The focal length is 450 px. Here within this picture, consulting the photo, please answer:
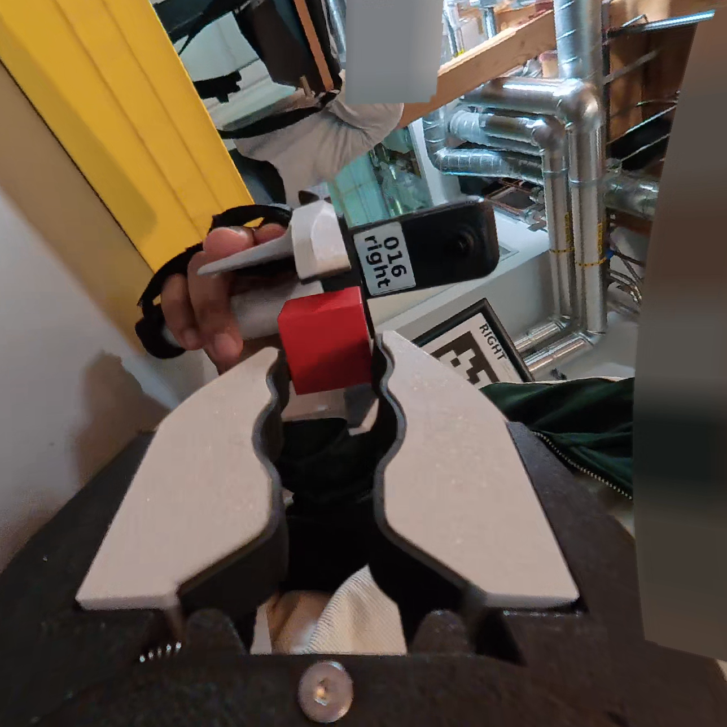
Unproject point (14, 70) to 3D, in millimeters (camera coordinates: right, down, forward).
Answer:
(-224, -188, 286)

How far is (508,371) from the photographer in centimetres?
107.3

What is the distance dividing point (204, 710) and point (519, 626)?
0.040m

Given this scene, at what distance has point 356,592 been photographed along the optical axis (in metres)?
0.300

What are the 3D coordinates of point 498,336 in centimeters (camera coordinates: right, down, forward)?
(30.8, -5.8, 107.4)

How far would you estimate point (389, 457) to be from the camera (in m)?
0.086

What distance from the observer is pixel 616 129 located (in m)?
3.275

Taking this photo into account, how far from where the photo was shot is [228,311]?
22.1cm

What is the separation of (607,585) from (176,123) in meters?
0.365

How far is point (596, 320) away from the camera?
10.349ft

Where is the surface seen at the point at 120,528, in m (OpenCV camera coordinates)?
(-0.039, 0.027, 0.069)

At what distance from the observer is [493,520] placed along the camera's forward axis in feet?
0.244

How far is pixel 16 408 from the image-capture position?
0.144m

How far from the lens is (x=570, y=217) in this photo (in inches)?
115.89

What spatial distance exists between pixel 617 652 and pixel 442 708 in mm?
25

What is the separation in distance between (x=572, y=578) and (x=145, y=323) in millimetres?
255
